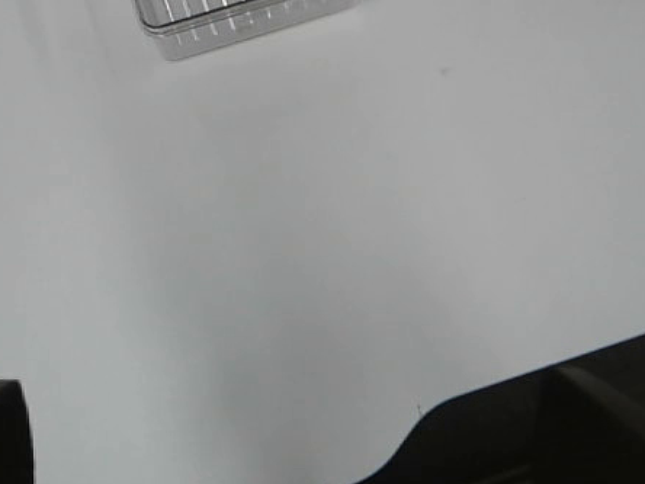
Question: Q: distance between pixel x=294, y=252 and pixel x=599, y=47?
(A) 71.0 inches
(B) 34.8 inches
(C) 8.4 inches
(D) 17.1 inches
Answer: (C)

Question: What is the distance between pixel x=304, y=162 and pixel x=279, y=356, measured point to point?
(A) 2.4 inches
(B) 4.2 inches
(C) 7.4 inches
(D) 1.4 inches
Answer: (B)

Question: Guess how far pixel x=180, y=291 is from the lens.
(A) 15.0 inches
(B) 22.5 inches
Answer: (A)

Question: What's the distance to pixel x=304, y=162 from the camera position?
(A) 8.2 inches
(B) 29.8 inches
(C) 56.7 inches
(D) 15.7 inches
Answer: (D)

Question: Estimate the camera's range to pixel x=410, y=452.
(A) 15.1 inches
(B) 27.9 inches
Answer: (A)

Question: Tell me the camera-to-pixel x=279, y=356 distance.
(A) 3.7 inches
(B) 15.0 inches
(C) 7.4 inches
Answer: (B)

